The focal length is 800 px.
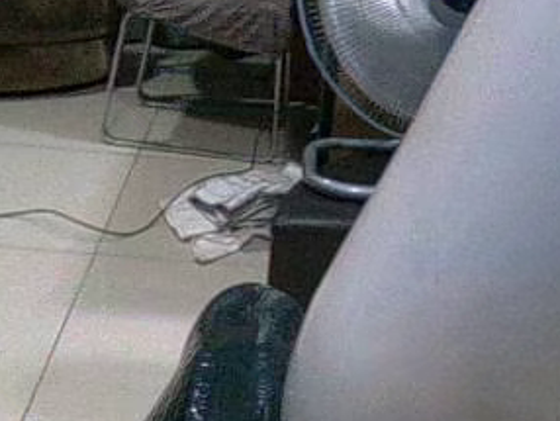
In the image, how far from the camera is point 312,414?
0.203 feet

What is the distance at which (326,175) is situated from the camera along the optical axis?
1089mm

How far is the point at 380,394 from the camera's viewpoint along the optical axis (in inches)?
2.28

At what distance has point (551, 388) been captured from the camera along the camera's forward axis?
5.6 cm

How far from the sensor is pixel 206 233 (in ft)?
4.869

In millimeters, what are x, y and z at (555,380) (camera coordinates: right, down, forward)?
(20, 12, 56)

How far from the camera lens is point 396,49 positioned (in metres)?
1.025

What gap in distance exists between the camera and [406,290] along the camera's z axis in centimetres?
5.8

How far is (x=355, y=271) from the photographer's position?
0.062 meters

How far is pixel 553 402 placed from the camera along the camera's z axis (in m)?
0.057
